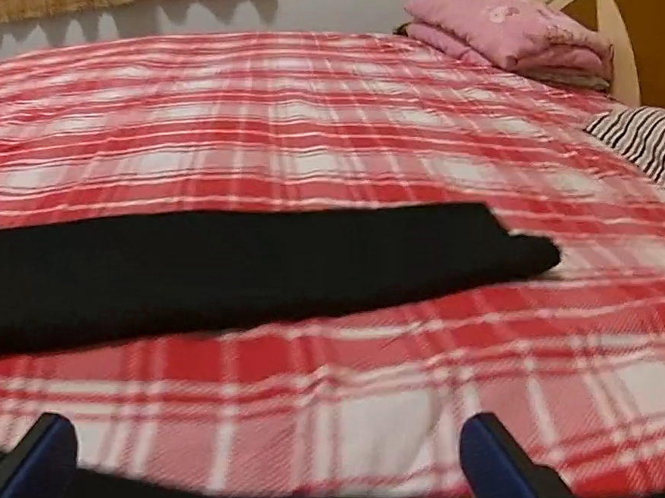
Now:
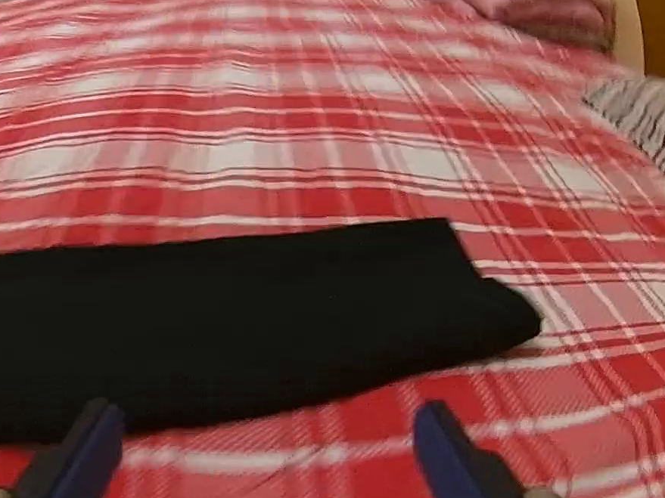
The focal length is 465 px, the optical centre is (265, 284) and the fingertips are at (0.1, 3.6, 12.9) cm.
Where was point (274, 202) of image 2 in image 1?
[355, 191]
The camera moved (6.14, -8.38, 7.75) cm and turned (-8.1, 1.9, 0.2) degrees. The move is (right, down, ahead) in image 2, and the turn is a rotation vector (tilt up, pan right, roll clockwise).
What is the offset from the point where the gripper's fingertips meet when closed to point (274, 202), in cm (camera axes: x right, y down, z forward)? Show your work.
In image 1: (355, 191)
Lens distortion: small
Corrected for the turn = (355, 191) rotated by (8.1, -1.9, -0.2) degrees = (342, 121)
Disparity in y = 121 - 202 = -81 px
Pixels from centre = 121 - 284 = -163 px
Depth = (focal length * move down - pixels from centre * move ahead) / disparity = (465 * (-8.38) - (-163) * 7.75) / (-81) = (-3896.7 - (-1263.25)) / (-81) = -2633.45 / (-81) = 32.5 cm
Right of the camera ≈ 0.6 cm
Down from the camera ≈ -5.9 cm
Offset = (right, down, depth) - fingertips = (0.6, -5.9, 32.5) - (0.1, 3.6, 12.9) = (0.5, -9.5, 19.6) cm
Between the fingers? no
